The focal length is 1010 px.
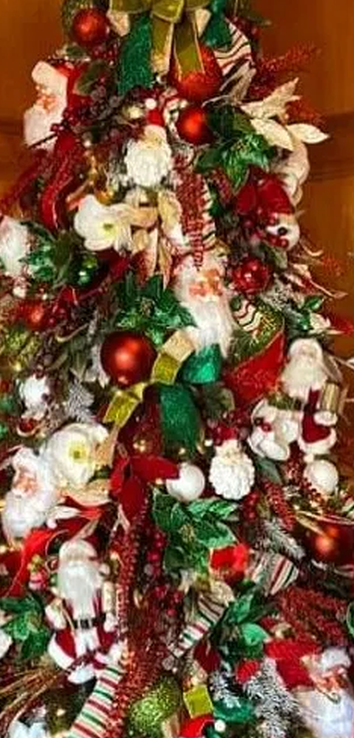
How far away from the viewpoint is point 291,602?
1819 millimetres

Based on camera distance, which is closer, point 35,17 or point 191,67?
point 191,67

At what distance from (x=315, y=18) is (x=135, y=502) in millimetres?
1483

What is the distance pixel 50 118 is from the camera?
190 centimetres

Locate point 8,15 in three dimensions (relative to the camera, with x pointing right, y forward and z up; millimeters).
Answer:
(-425, 2583, 888)

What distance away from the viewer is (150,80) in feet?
5.94

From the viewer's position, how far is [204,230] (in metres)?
1.77

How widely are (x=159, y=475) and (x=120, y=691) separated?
378 millimetres

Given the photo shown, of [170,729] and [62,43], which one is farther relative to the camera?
[62,43]

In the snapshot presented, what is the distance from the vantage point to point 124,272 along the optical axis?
1.79m

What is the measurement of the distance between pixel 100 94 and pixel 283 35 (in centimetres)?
100

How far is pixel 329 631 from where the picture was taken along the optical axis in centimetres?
181

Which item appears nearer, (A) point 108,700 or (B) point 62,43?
(A) point 108,700

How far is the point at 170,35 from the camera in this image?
5.92ft

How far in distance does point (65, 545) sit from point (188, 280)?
1.68 feet

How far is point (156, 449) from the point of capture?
1758 millimetres

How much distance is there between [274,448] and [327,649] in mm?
383

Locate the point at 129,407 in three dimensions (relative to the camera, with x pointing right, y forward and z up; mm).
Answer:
(-82, 1732, -67)

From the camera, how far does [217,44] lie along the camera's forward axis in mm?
1842

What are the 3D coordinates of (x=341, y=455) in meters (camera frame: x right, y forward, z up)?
(0.33, 2.00, -0.17)

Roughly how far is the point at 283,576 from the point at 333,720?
28cm
